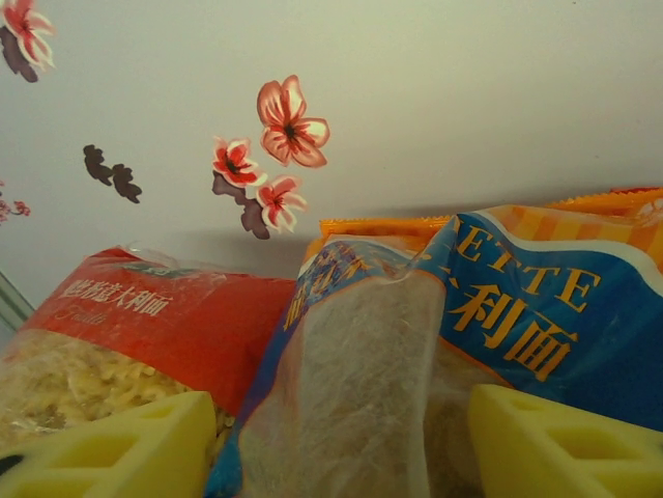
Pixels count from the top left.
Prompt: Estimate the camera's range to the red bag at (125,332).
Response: 6.8 inches

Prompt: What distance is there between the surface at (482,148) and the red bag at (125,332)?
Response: 9.2 inches

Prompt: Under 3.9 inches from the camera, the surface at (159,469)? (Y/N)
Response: Y

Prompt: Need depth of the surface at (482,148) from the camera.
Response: 10.5 inches

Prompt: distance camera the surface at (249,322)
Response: 7.0 inches

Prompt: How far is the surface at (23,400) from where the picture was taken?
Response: 6.3 inches

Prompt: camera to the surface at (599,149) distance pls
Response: 9.6 inches

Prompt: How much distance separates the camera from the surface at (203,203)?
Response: 14.7 inches

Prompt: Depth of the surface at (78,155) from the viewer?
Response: 15.1 inches

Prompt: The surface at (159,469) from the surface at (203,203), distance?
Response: 13.0 inches

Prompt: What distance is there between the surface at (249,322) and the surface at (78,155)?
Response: 12.6 inches

